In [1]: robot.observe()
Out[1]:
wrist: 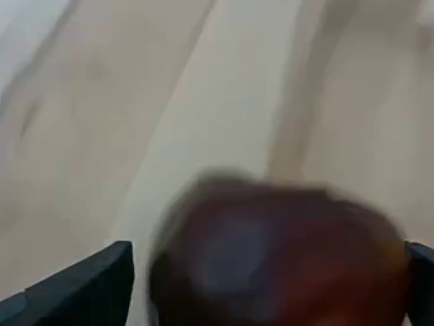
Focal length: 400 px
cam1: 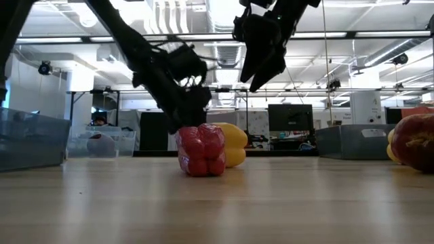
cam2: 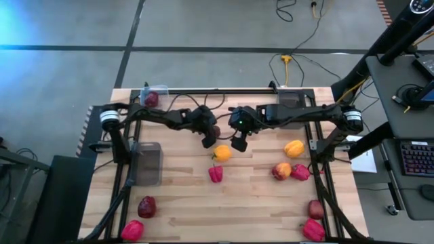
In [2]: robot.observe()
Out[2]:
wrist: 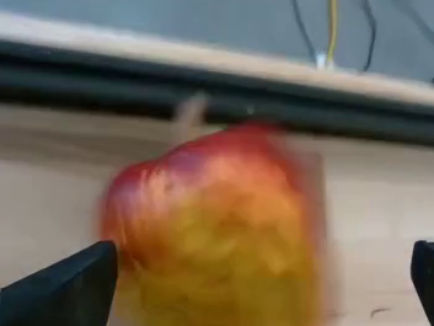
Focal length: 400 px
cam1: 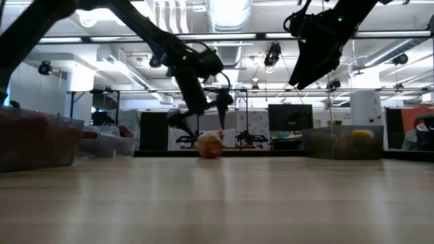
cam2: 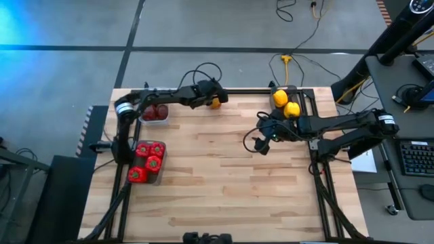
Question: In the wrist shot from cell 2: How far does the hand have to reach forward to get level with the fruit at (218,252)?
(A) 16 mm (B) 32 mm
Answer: A

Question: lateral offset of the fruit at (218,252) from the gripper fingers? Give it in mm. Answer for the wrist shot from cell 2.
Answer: 14 mm to the left.

